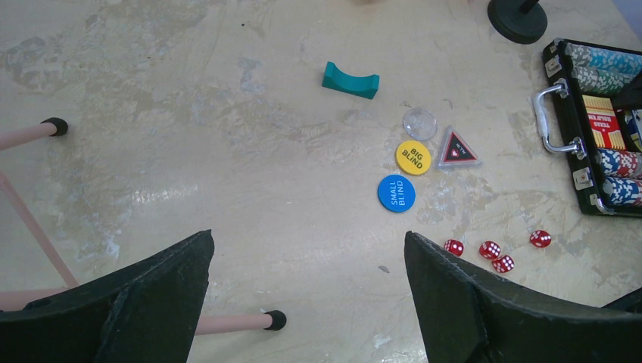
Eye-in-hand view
Operator: From the camera, how far is the spot at [353, 325] (cm)?
Robot: 36.0
Operator: Give me the depth of the spot at [286, 285]. Use cm.
Robot: 36.1
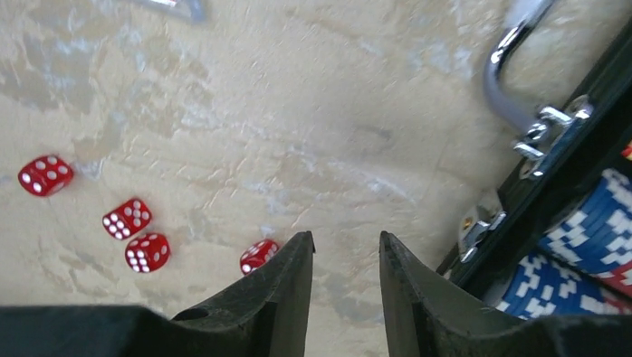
Operator: From the camera, how far is the spot at [580, 170] (cm)?
Robot: 12.7
Operator: Give me the depth of the spot at [316, 33]. Use cm.
Robot: 17.1
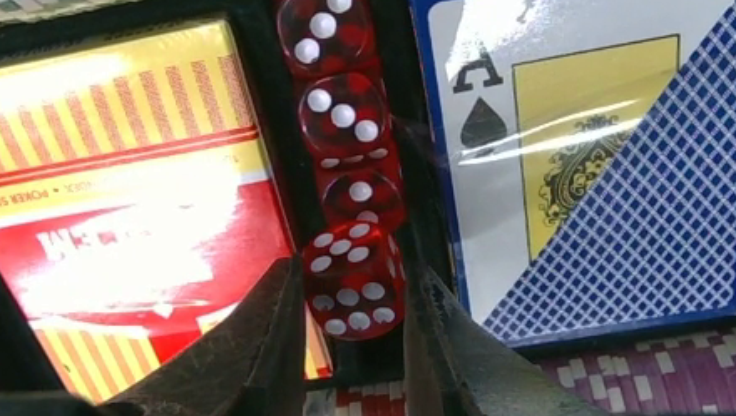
Operator: From the camera, how far is the spot at [132, 341] (cm)?
Robot: 16.9
Operator: Give me the depth of the spot at [34, 134]. Use cm.
Robot: 14.0
